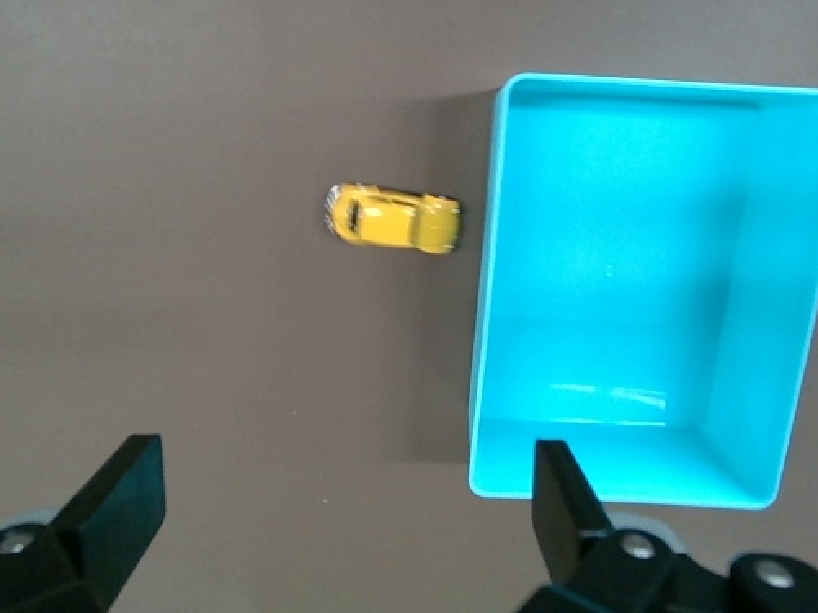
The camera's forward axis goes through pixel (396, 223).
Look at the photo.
> vector from the fingertips to the car, camera axes (x right, y down, z forward), in m?
[0.008, -0.061, 0.347]
